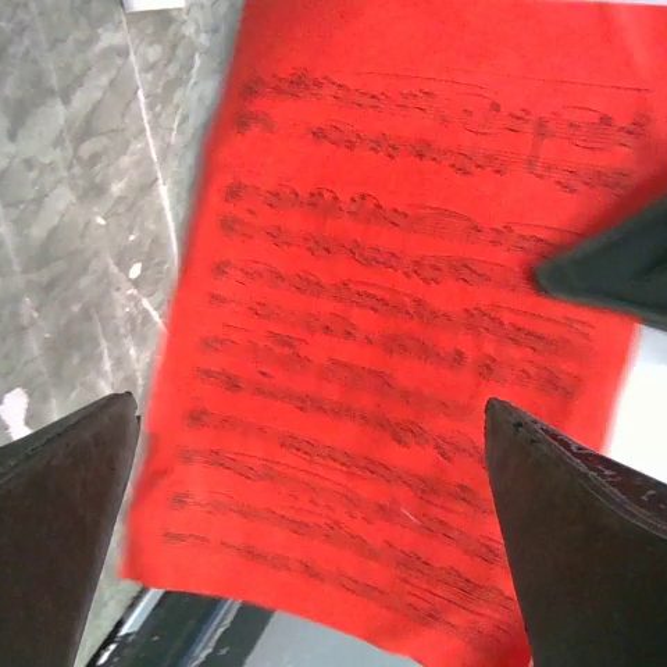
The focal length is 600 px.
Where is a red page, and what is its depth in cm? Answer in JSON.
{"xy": [445, 131], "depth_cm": 25.0}
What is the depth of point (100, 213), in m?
0.261
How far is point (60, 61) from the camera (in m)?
0.235
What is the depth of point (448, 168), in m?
0.250
